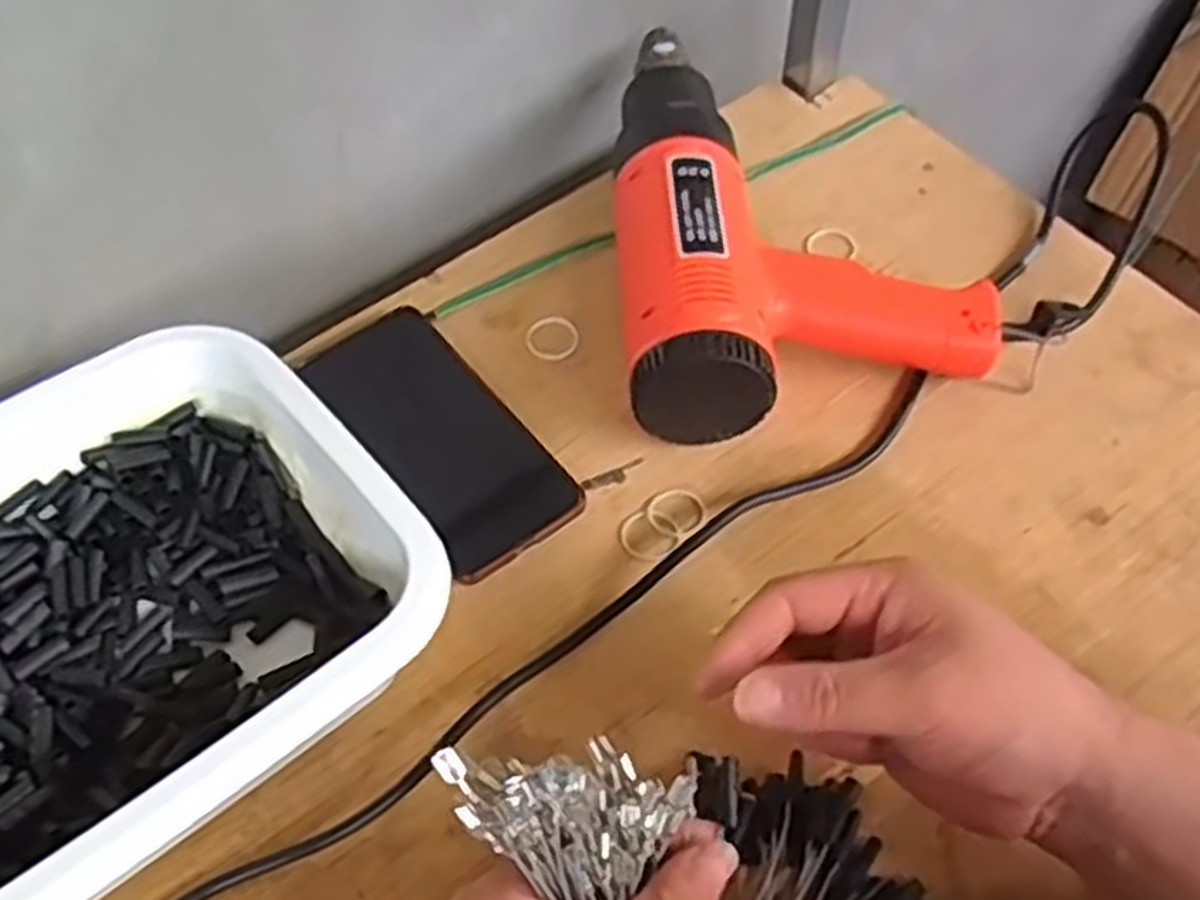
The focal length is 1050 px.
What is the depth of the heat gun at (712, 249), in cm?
56.7
